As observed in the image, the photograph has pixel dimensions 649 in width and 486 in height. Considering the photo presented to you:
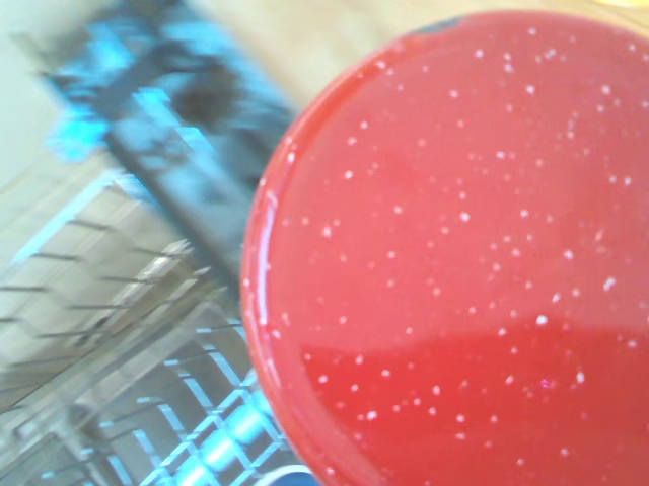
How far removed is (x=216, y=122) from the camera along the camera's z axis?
327 millimetres

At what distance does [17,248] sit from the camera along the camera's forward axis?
1.294 feet

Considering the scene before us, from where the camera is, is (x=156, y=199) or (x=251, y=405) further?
(x=251, y=405)

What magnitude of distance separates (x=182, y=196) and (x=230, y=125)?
4.7 cm

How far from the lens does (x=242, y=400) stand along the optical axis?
52.4cm

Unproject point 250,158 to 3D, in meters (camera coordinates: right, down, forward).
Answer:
(-0.044, -0.047, 0.323)

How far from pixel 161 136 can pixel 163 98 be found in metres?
0.020

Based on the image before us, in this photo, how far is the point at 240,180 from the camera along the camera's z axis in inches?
12.73

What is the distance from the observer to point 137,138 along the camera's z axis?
0.333 metres

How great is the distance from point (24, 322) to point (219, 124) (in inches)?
9.95

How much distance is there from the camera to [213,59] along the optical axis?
1.077 feet

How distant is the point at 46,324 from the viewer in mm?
487

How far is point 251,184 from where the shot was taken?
0.322m

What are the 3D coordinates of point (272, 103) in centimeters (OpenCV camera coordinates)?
(-3.2, -7.6, 32.2)

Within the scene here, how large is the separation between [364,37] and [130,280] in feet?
1.083
